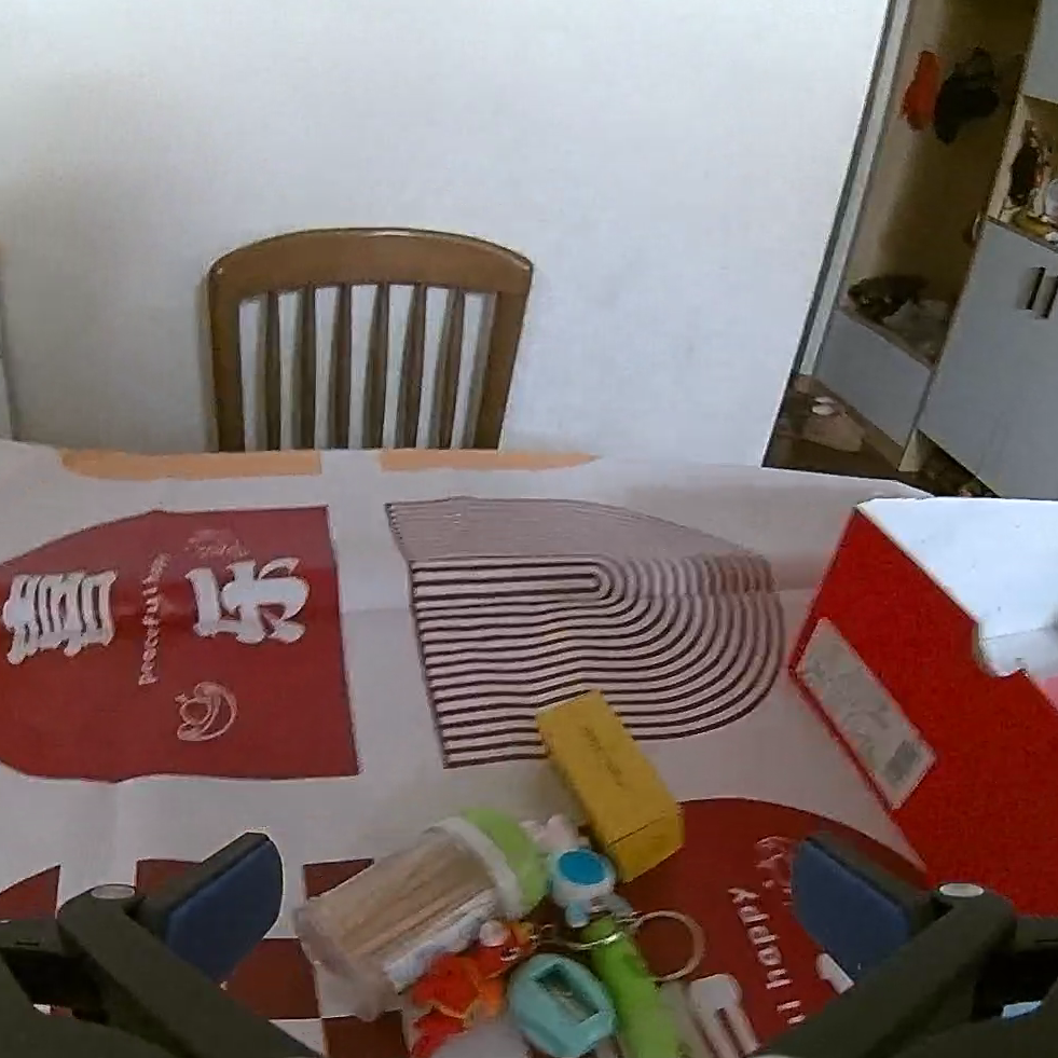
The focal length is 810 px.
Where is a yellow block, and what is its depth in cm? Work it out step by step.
Location: (615, 783)
Edge pixels: (557, 704), (662, 860)
Size in pixels = sqrt((662 - 557)**2 + (860 - 704)**2) = 188 px
Physical size ~ 7.8 cm
Distance from the camera = focal length * physical size / size in pixels = 810 * 7.8 / 188 = 33.6 cm
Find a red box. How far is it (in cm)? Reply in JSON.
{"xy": [957, 627], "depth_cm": 31.5}
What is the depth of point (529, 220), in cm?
106.1
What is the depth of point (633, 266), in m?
1.152
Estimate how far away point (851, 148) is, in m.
1.076
